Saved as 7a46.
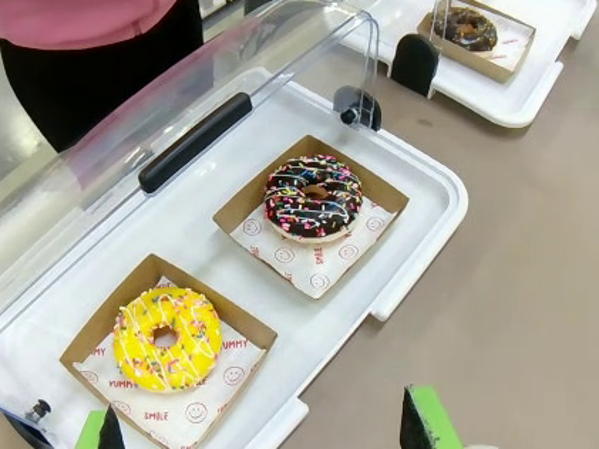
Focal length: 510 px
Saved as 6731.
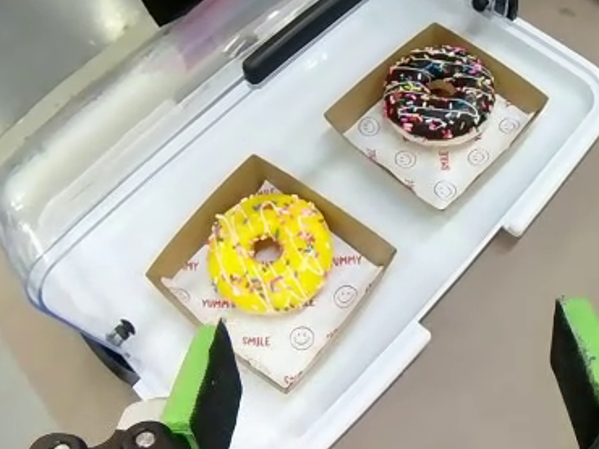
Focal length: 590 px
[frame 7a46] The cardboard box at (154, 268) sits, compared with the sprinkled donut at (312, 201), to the left in the photo.
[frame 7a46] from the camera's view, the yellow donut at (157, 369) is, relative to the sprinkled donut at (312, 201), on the left.
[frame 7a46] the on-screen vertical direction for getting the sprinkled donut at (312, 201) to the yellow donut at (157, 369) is down
